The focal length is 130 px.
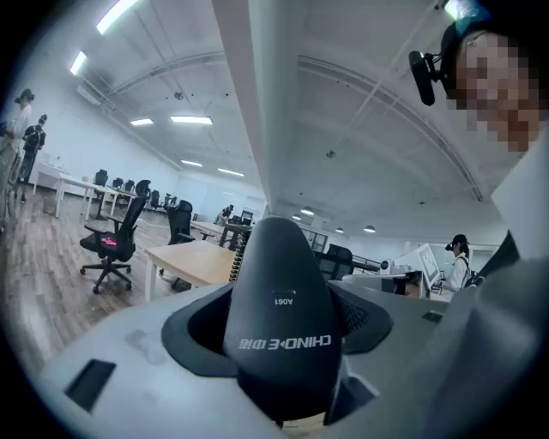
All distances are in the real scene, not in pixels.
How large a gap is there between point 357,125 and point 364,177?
1.85 m

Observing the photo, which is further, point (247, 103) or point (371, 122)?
point (371, 122)

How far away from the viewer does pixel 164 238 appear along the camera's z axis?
113.32 inches

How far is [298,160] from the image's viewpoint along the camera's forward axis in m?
3.86

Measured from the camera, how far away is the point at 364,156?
8.996 feet

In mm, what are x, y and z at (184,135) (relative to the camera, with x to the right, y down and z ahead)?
(-3519, -3138, 3773)

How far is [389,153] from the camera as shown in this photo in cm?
228.8

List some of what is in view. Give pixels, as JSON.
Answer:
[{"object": "handset", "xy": [279, 292]}]

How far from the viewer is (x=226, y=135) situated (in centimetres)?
366.2

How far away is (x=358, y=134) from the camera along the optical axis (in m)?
2.24

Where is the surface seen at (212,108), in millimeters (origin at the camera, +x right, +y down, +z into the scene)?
(-1687, -2855, 2563)

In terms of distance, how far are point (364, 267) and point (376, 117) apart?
2624 mm

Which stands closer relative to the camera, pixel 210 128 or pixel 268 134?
pixel 268 134

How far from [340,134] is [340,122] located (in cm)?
32.2

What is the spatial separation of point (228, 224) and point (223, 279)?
3.158 feet

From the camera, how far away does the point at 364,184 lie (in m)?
3.75

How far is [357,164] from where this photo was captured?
10.143ft

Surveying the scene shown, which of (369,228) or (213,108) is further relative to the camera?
(369,228)
